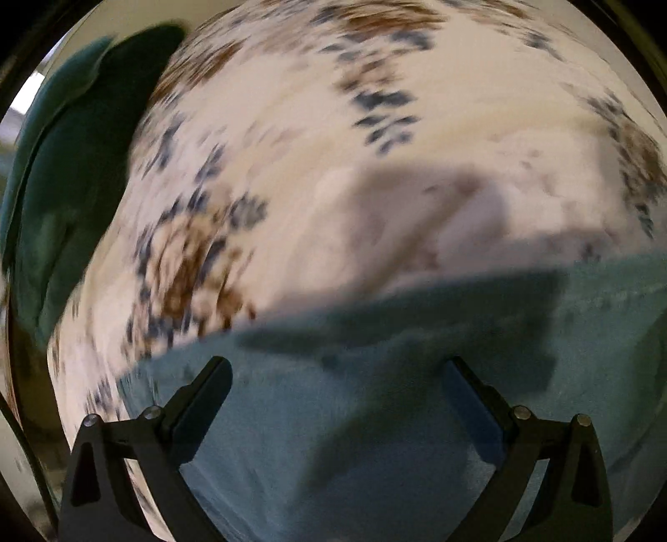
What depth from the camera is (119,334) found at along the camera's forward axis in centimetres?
25.5

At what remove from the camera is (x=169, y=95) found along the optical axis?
322 mm

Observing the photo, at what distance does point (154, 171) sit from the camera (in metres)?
0.275

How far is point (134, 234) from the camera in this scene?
26.9cm

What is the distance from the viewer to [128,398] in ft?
0.737

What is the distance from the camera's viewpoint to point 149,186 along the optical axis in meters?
0.273

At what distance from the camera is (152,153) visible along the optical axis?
28.7cm

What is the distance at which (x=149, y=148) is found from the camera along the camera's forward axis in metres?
0.294
